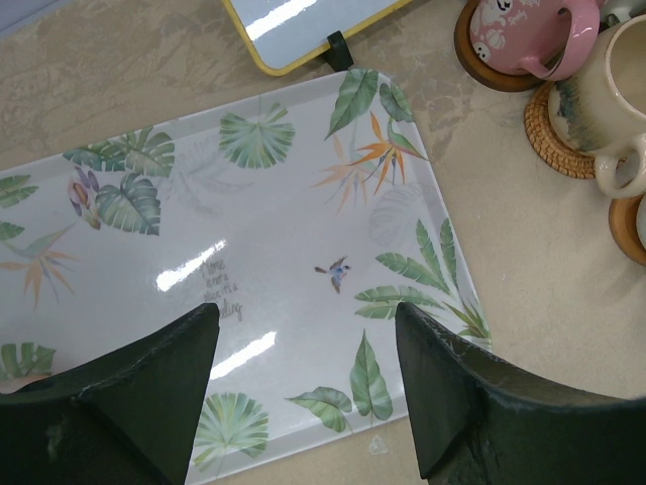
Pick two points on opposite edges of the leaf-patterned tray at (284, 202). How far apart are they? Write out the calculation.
Physical size ≈ 31.1 cm
Edge pixels: (172, 121), (276, 459)
Apparent size = √((276 - 172)² + (459 - 121)²) = 354 px
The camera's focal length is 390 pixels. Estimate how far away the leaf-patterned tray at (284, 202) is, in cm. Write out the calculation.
Depth = focal length × physical size / apparent size = 390 × 31.1 / 354 = 34.3 cm
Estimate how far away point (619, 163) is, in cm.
33.5
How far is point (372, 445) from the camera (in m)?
0.339
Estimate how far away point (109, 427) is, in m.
0.073
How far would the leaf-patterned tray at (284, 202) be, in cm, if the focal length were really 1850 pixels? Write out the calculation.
Depth = focal length × physical size / apparent size = 1850 × 31.1 / 354 = 162.5 cm
